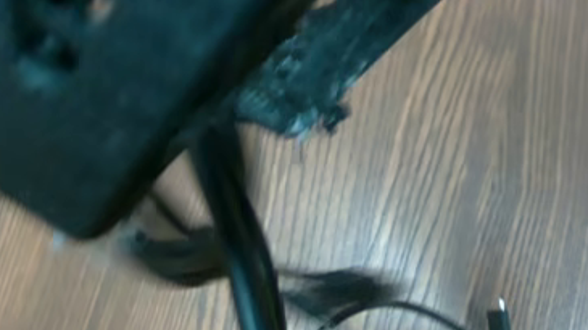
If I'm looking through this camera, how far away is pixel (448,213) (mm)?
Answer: 358mm
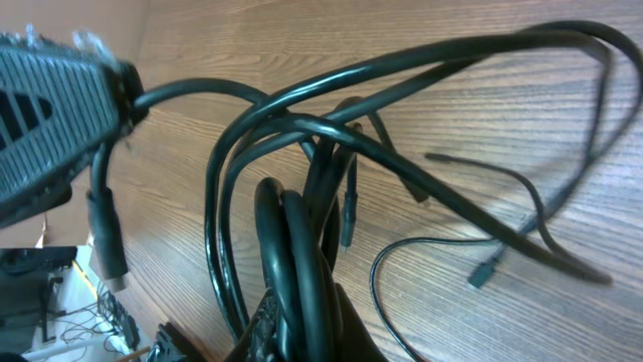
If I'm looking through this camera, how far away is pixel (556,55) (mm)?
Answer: 283mm
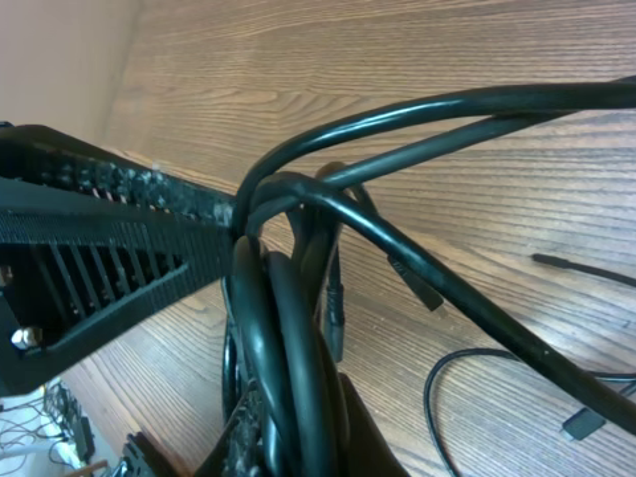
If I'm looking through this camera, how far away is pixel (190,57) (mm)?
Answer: 684mm
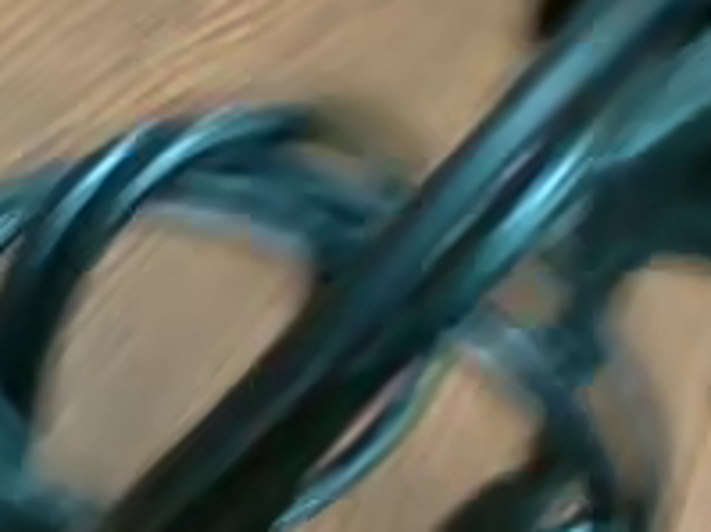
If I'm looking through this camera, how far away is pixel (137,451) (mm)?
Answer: 488mm
